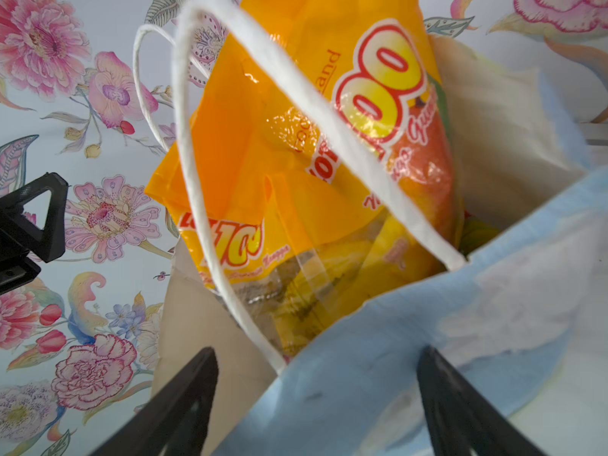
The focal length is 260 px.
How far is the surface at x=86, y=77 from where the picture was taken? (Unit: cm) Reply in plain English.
The camera sees the surface at x=86, y=77 at a depth of 39.5 cm.

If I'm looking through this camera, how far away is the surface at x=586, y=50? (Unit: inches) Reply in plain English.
The estimated depth of the surface at x=586, y=50 from the camera is 9.5 in.

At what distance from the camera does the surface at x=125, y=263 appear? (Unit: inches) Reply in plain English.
From the viewpoint of this photo, the surface at x=125, y=263 is 20.0 in away.

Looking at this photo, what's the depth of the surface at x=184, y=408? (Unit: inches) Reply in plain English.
The distance from the camera to the surface at x=184, y=408 is 3.1 in.

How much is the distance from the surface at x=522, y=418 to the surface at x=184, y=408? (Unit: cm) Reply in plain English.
Between the surface at x=522, y=418 and the surface at x=184, y=408, the distance is 27.8 cm.

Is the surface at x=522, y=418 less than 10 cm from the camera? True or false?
false

